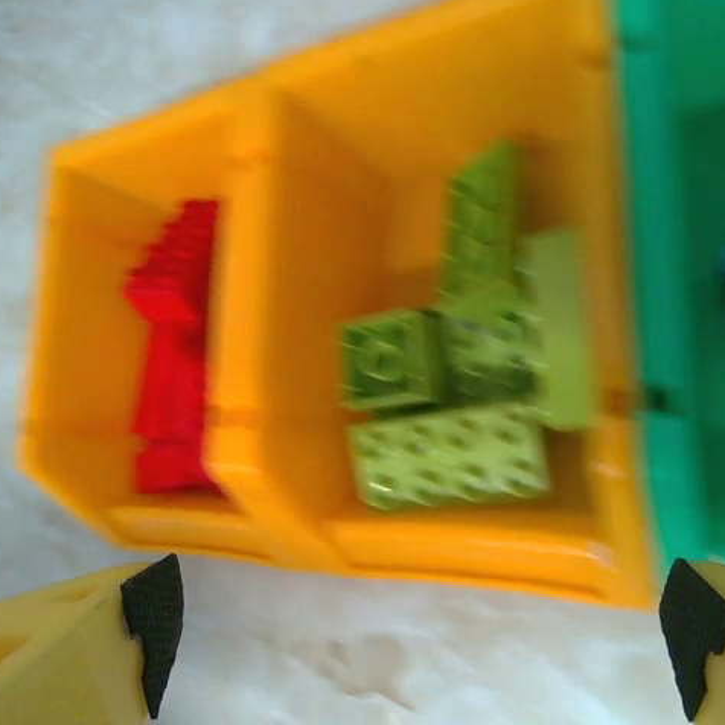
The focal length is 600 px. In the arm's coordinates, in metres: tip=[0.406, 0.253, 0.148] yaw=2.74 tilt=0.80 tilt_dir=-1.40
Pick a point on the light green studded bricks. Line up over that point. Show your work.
Light green studded bricks: at (460, 392)
Going straight down, the gripper lands at: (571, 542)
Gap right in the image ≈ -0.046 m
Gap up in the image ≈ 0.050 m
Image right, in the arm's axes = (cos(yaw), sin(yaw)) = (cos(2.74), sin(2.74)) = (-0.920, 0.391)
Image up, in the arm's axes = (-sin(yaw), cos(yaw)) = (-0.391, -0.920)
Move = gap right × image right + gap up × image up = -0.046 × (-0.920, 0.391) + 0.050 × (-0.391, -0.920) = (0.023, -0.064) m
New position = tip + move = (0.406, 0.253) + (0.023, -0.064) = (0.429, 0.189) m
Distance to move = √(0.023² + (-0.064)²) = 0.068 m
Already lined up (within 0.02 m)? 0.068 ≥ 0.02, so no
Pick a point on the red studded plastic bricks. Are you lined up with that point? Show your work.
Red studded plastic bricks: at (172, 360)
Going straight down, the gripper lands at: (571, 542)
Gap right in the image ≈ -0.175 m
Gap up in the image ≈ 0.072 m
Image right, in the arm's axes = (cos(yaw), sin(yaw)) = (cos(2.74), sin(2.74)) = (-0.920, 0.391)
Image up, in the arm's axes = (-sin(yaw), cos(yaw)) = (-0.391, -0.920)
Move = gap right × image right + gap up × image up = -0.175 × (-0.920, 0.391) + 0.072 × (-0.391, -0.920) = (0.133, -0.135) m
New position = tip + move = (0.406, 0.253) + (0.133, -0.135) = (0.539, 0.118) m
Distance to move = √(0.133² + (-0.135)²) = 0.190 m
Lined up (within 0.02 m)? 0.190 ≥ 0.02, so no
